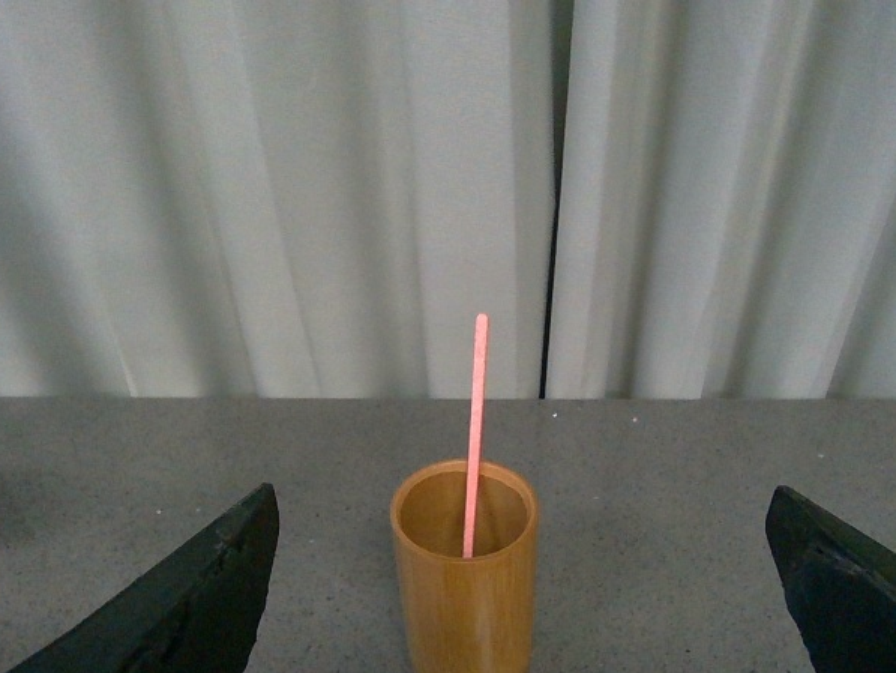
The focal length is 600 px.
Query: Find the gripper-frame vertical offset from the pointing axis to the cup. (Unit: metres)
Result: 0.190 meters down
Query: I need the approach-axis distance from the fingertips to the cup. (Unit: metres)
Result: 0.128 meters
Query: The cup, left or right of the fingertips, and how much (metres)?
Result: 0.005 meters to the left
